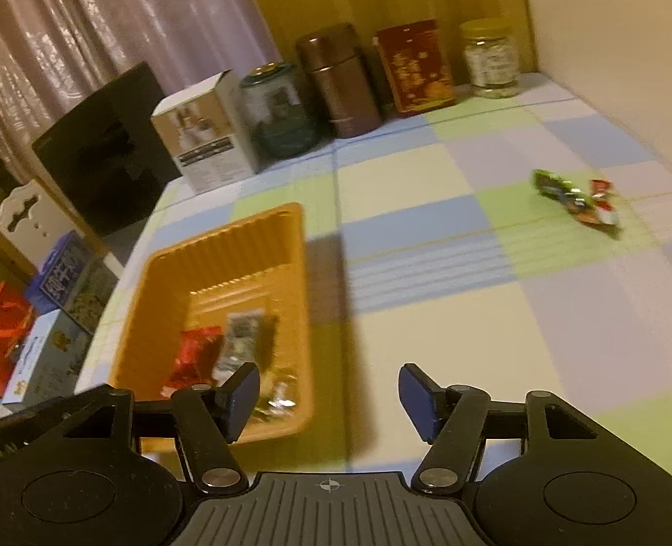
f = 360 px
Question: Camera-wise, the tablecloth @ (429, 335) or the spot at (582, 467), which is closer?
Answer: spot at (582, 467)

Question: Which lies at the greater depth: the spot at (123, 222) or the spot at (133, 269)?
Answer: spot at (123, 222)

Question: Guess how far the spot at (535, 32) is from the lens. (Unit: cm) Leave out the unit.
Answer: 54.8

